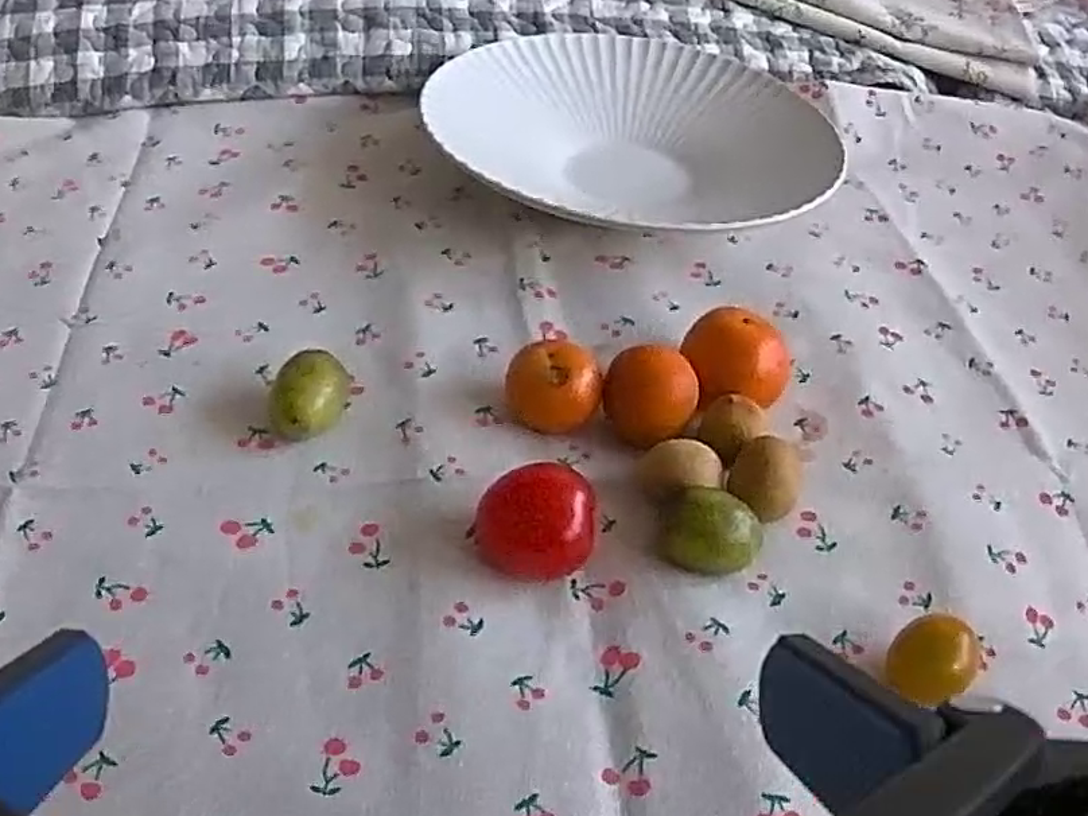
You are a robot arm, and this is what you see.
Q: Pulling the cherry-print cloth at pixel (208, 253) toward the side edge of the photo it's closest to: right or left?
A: left
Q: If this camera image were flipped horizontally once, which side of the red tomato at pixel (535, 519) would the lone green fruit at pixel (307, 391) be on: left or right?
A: right
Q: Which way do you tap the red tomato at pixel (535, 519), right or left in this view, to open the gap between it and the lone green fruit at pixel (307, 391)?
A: right
